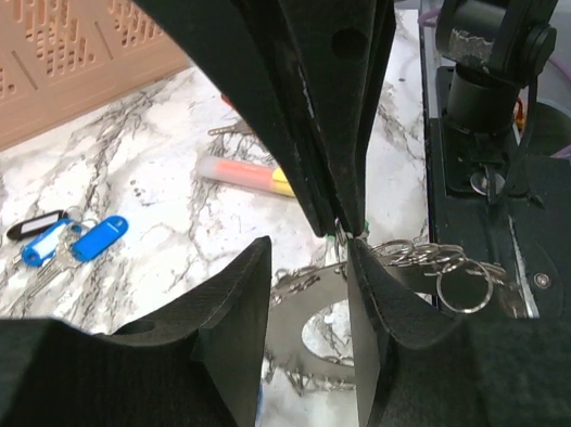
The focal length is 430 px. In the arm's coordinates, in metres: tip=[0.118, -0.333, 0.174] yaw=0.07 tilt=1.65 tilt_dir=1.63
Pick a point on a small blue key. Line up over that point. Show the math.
Small blue key: at (105, 233)
Going straight down, the gripper lands at: (309, 248)
Error right in the picture ≈ -0.186 m
Error up in the picture ≈ 0.132 m
Picture right, in the arm's axes = (cos(yaw), sin(yaw)) = (cos(0.07), sin(0.07)) = (0.998, 0.070)
Picture up, in the arm's axes = (-sin(yaw), cos(yaw)) = (-0.070, 0.998)
Move = error right × picture right + error up × picture up = -0.186 × (0.998, 0.070) + 0.132 × (-0.070, 0.998) = (-0.195, 0.119) m
Target = tip + move = (0.118, -0.333) + (-0.195, 0.119) = (-0.077, -0.214) m
Distance to move = √((-0.195)² + 0.119²) = 0.228 m
Lined up to begin with (within 0.02 m)? 0.228 ≥ 0.02, so no
